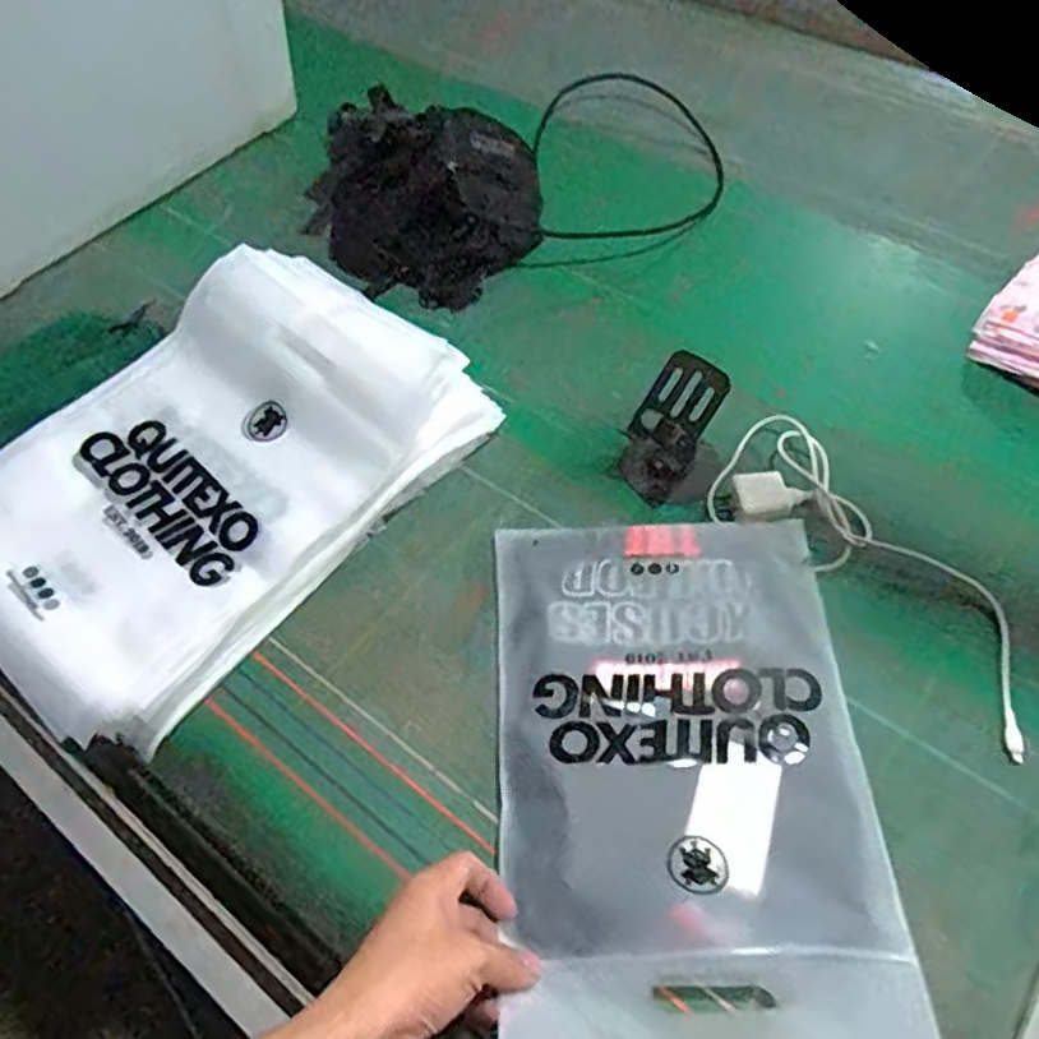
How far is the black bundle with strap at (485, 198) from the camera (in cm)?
94.7
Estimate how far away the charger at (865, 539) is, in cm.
63.1
